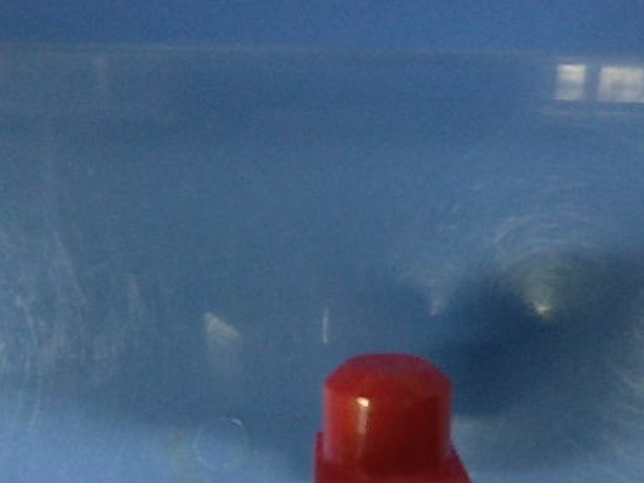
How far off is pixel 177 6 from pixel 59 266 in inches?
3.05

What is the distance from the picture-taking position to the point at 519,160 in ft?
0.639

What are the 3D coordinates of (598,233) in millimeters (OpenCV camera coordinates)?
(78, -2, 197)

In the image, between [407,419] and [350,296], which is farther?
[350,296]

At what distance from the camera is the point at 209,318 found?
200mm

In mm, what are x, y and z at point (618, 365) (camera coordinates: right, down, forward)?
(86, 36, 201)

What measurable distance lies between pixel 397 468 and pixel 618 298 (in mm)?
93

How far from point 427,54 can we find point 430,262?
0.056 m

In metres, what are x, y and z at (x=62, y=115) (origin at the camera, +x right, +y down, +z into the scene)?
(-0.069, -0.033, 0.193)

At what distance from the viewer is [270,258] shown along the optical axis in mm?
198

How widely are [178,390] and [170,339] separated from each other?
1.5 centimetres

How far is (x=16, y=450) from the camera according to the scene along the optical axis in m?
0.204

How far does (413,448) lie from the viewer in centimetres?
14.4

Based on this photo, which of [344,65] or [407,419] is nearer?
[407,419]

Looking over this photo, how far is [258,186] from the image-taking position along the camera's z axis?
19.6 cm

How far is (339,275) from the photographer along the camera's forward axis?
0.199 m

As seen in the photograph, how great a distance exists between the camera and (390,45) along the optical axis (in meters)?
0.189

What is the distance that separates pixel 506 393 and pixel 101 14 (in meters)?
0.148

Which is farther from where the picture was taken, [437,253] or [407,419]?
[437,253]

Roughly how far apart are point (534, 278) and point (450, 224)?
0.029 m

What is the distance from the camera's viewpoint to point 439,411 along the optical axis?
14.8 centimetres
